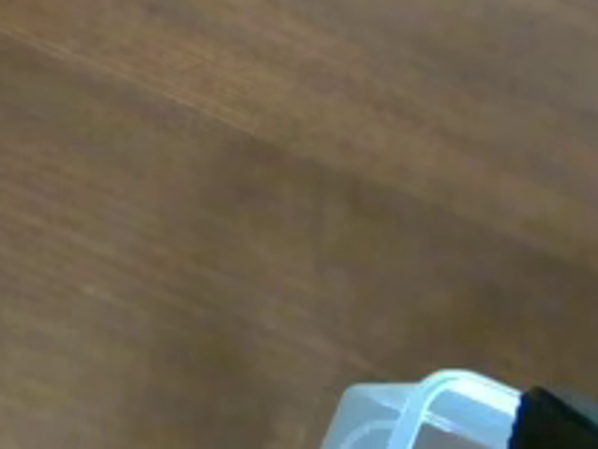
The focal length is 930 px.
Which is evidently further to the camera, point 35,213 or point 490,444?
point 490,444

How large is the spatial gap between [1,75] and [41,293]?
0.107m

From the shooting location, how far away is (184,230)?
1.482ft

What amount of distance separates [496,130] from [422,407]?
193 mm

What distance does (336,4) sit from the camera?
492mm

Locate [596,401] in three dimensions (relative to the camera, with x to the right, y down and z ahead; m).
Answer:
(0.139, 0.084, 0.511)

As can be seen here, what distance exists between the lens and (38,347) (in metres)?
0.423

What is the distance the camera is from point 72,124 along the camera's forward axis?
1.442 feet

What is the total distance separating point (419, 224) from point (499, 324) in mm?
61

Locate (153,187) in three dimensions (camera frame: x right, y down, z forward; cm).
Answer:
(-7.1, -1.8, 44.9)

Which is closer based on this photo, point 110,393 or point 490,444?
point 110,393

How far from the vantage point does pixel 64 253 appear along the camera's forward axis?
1.417 feet

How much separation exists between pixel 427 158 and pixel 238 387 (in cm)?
15.1

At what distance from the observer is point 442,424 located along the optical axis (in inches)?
18.45

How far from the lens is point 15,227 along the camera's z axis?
16.74 inches

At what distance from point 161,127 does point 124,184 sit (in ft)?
0.113

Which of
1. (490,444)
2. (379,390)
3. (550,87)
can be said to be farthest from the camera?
(550,87)

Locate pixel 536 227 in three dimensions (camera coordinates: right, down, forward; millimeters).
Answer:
(115, 0, 513)

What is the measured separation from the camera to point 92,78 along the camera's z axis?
1.461 ft

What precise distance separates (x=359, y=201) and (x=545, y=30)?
0.144 m

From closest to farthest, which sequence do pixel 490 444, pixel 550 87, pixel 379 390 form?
1. pixel 379 390
2. pixel 490 444
3. pixel 550 87

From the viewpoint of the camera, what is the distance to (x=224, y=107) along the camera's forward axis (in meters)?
0.466

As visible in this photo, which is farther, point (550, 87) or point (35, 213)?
point (550, 87)
